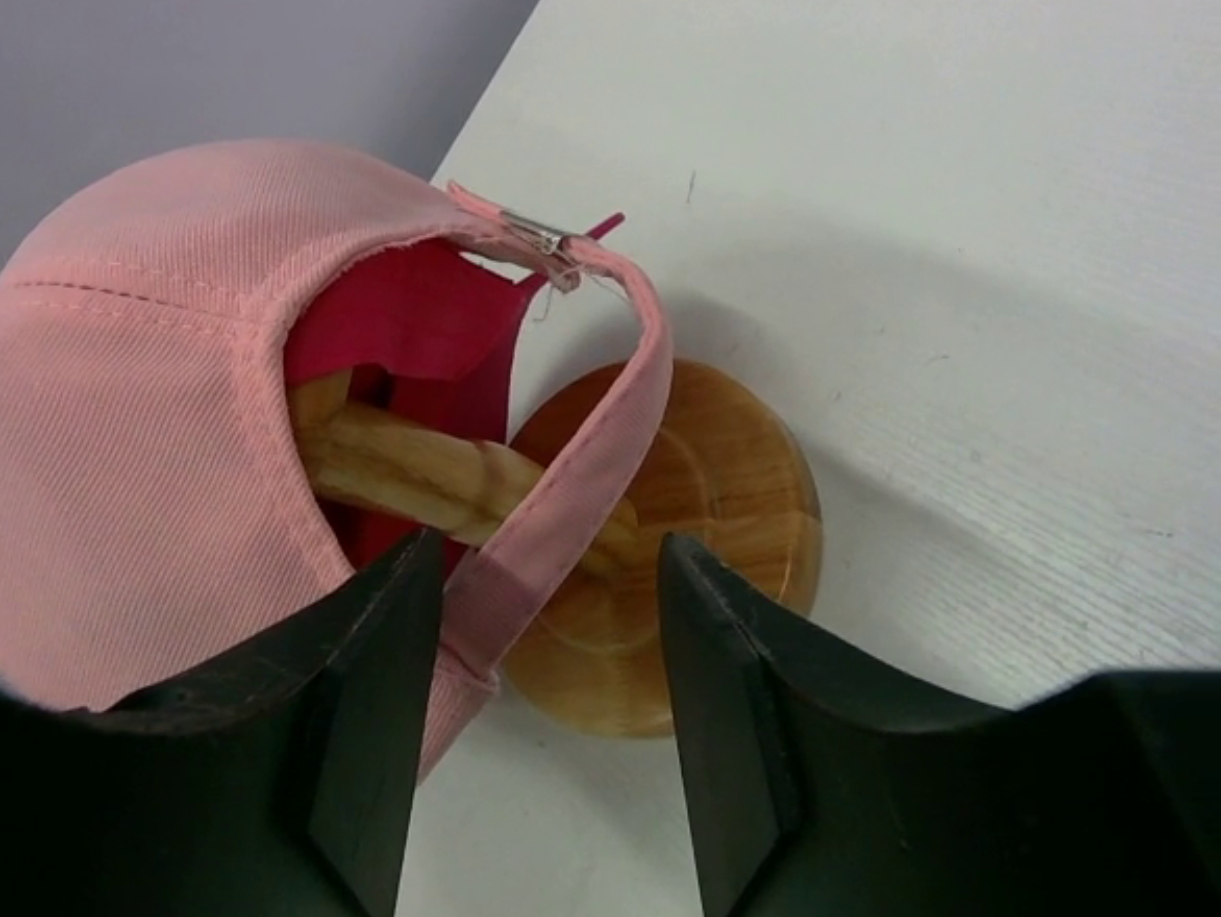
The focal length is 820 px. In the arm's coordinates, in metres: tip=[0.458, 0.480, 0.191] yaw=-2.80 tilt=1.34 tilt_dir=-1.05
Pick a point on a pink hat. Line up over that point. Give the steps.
Pink hat: at (134, 524)
Spot straight below the gripper: (858, 652)
Gap right in the picture ~ -0.057 m
Gap up in the picture ~ 0.001 m
Picture right, in the arm's axes = (cos(yaw), sin(yaw)) = (cos(-2.80), sin(-2.80)) = (-0.942, -0.335)
Picture up, in the arm's axes = (-sin(yaw), cos(yaw)) = (0.335, -0.942)
Move = gap right * picture right + gap up * picture up = -0.057 * (-0.942, -0.335) + 0.001 * (0.335, -0.942) = (0.054, 0.018) m
Goal = tip + move = (0.458, 0.480) + (0.054, 0.018) = (0.512, 0.498) m
Length of the move = sqrt(0.054**2 + 0.018**2) = 0.057 m
Already lined up (within 0.02 m)? 0.057 >= 0.02, so no
